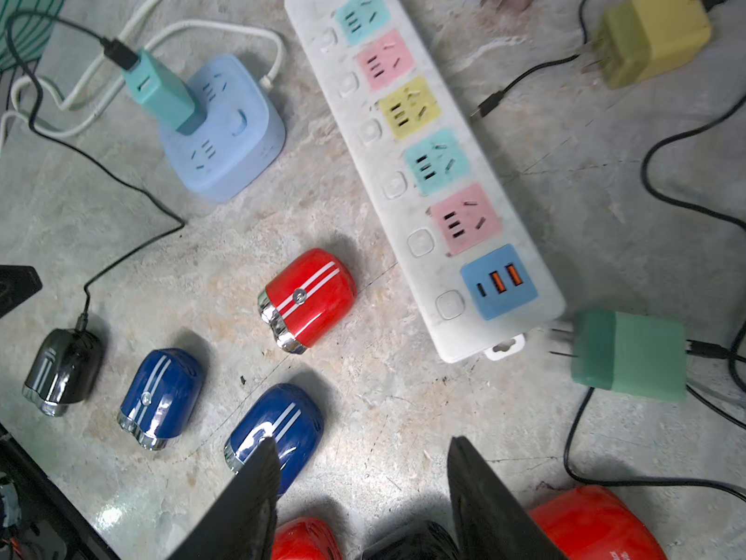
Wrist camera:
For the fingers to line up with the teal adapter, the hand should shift fifteen centimetres left.
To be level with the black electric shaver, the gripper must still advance sixteen centimetres.
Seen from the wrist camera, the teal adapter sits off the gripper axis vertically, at ten centimetres up.
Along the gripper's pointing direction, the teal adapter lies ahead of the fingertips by twenty centimetres.
